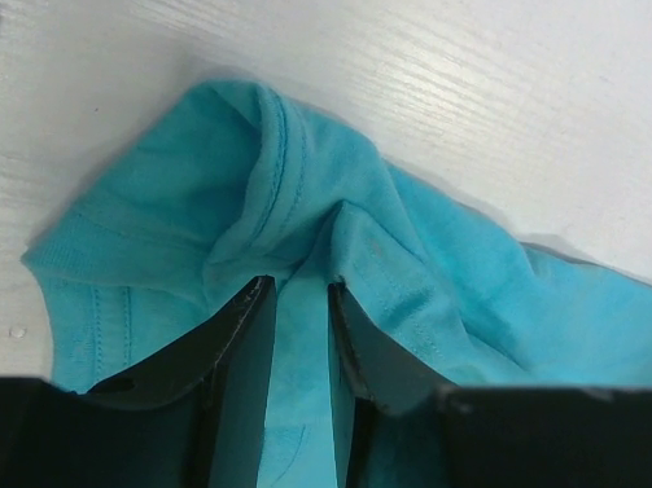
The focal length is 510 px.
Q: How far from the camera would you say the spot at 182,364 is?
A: approximately 8.4 cm
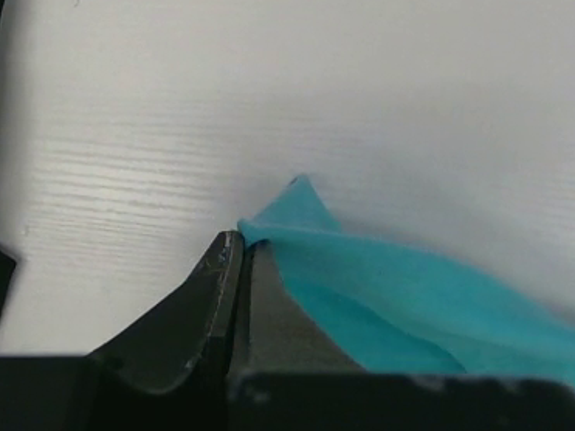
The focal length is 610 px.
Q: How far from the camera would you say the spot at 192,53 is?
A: approximately 24.1 cm
